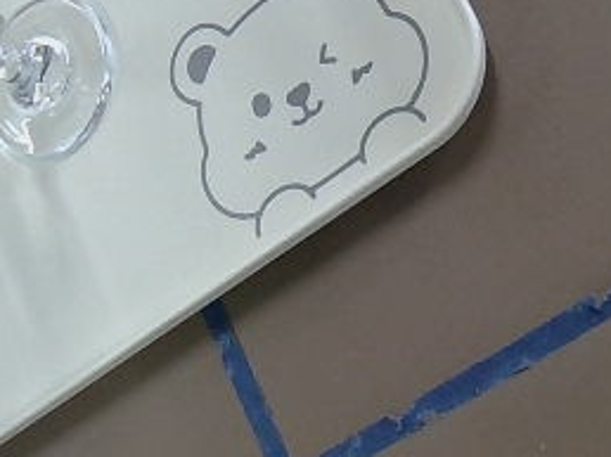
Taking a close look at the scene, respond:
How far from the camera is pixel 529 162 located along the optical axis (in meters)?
0.360

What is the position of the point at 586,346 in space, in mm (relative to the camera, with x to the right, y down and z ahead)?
(89, 37, 340)

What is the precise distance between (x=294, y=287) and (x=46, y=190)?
12.9cm

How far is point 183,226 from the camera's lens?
0.430m

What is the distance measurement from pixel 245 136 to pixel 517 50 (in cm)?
11.0

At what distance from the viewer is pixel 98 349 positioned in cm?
44.4

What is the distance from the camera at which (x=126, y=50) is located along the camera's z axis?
458 millimetres

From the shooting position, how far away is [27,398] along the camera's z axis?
1.509 feet

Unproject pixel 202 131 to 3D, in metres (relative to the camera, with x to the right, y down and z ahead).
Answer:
(-0.039, -0.037, 0.432)

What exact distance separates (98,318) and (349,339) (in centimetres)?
11.4

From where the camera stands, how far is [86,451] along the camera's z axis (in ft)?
1.452

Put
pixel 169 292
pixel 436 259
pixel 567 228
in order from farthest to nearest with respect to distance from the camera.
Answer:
pixel 169 292, pixel 436 259, pixel 567 228

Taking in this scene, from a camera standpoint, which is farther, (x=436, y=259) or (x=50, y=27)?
(x=50, y=27)

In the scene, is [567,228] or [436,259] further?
[436,259]

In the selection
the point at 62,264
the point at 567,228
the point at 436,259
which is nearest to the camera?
the point at 567,228

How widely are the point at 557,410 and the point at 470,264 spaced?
2.28 inches

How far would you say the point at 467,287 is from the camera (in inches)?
14.38

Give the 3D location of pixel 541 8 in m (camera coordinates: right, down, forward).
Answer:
(0.079, -0.073, 0.366)

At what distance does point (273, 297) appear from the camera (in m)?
0.406

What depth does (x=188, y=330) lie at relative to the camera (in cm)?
42.5

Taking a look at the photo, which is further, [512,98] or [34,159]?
[34,159]

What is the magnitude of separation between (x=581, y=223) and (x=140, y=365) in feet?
0.604

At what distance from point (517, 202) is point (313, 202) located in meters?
0.078
